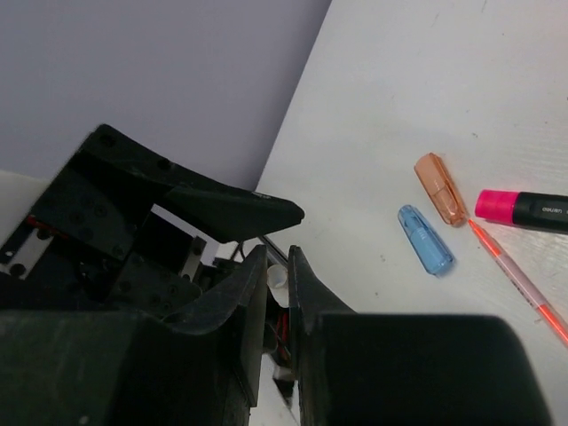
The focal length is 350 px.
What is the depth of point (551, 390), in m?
0.24
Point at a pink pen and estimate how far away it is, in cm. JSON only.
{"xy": [535, 297], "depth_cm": 25.7}
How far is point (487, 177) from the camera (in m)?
0.32
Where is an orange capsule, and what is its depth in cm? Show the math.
Location: (430, 170)
Opposite edges: (430, 197), (454, 184)
Span in the image = √((454 − 430)² + (197 − 184)²) = 27 px
True span ≈ 2.6 cm
Depth = focal length × true span ÷ span in the image = 350 × 2.6 ÷ 27 = 33.7 cm
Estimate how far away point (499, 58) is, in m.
0.34
